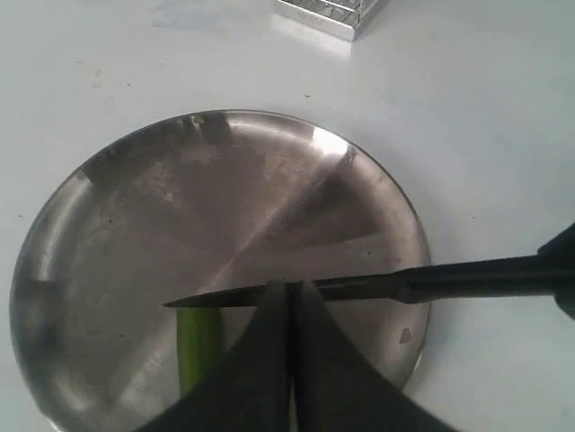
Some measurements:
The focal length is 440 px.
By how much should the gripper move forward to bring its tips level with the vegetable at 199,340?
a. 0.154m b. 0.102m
b. 0.102m
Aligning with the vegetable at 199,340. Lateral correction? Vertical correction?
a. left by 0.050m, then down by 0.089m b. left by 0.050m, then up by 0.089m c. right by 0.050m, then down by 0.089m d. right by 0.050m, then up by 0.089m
a. left by 0.050m, then down by 0.089m
